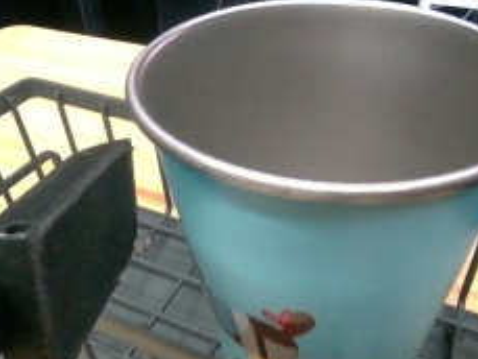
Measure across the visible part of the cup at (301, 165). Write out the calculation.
Actual size ≈ 9.5 cm
Edge pixels: (215, 317), (394, 3)
Apparent size = √((394 − 215)² + (317 − 3)²) = 361 px
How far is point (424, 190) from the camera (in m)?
0.065
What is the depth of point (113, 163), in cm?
8.1
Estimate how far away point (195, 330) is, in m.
0.185
